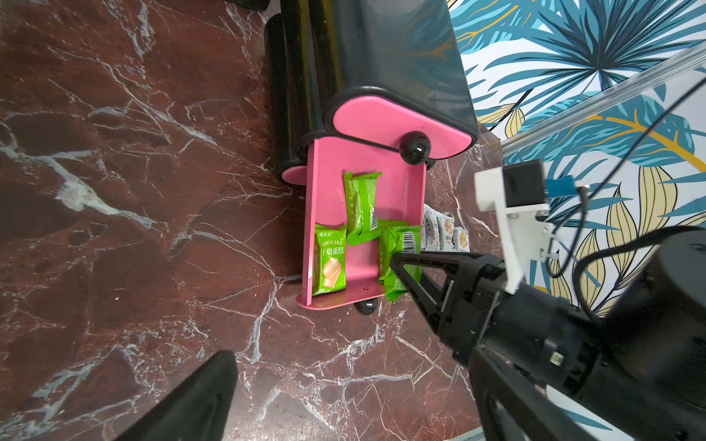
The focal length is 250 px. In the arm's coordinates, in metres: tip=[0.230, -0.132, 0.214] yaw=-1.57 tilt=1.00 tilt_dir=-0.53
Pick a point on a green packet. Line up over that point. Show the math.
Green packet: at (398, 243)
Where the gripper would land: (225, 330)
Offset right in the picture ≈ 0.161 m
Offset up in the picture ≈ 0.091 m
Picture right, in the arm's axes = (cos(yaw), sin(yaw)) = (cos(-1.57), sin(-1.57)) = (0.001, -1.000)
Picture up, in the arm's axes = (-sin(yaw), cos(yaw)) = (1.000, 0.001)
Move = offset right · picture right + offset up · picture up = 0.161 · (0.001, -1.000) + 0.091 · (1.000, 0.001) = (0.091, -0.161) m
Target = tip + move = (0.230, -0.132) + (0.091, -0.161) = (0.321, -0.293) m
Distance to move = √(0.091² + (-0.161)²) = 0.185 m
Lined up already (within 0.02 m)? 0.185 ≥ 0.02, so no
